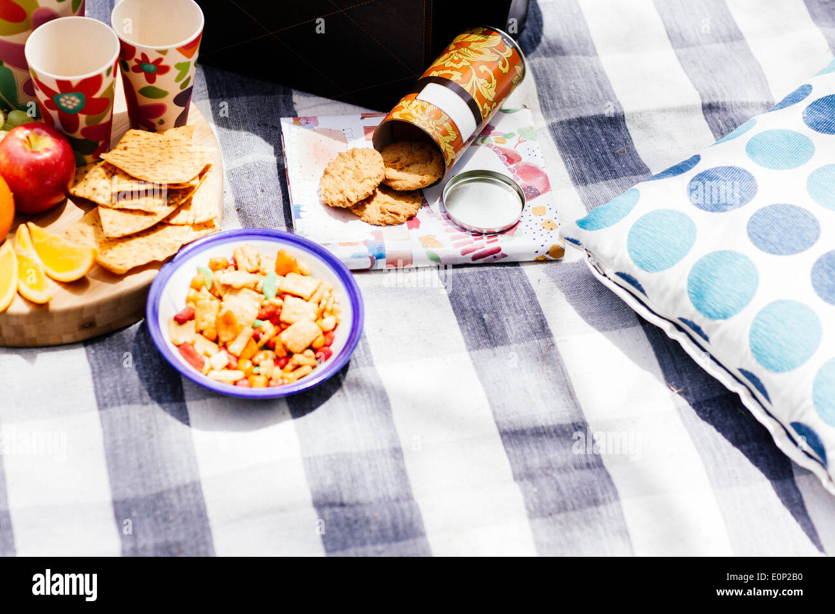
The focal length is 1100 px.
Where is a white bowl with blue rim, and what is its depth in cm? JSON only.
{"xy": [266, 245], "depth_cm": 97.2}
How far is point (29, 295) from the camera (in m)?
0.891
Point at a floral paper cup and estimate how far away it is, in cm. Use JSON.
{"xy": [76, 80], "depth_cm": 89.4}
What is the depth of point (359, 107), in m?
1.163
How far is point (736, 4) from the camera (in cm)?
132.3
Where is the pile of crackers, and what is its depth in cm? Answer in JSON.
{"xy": [145, 198], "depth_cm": 93.1}
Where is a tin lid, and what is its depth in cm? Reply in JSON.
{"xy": [483, 200], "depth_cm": 108.1}
